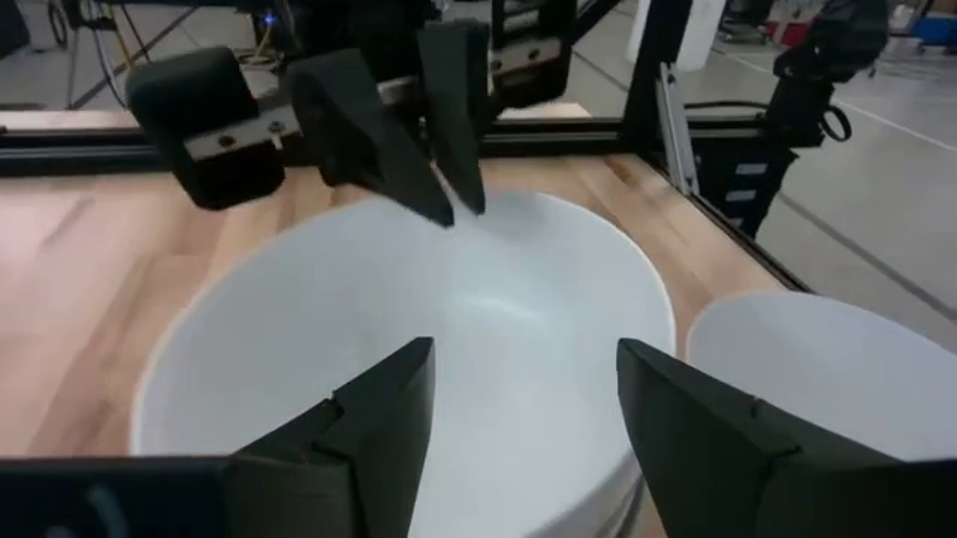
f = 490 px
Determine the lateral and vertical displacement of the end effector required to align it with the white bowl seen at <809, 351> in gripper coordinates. Go 18.6cm to the right and 8.7cm down.
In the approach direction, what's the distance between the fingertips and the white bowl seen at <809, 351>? 16.0cm or so.
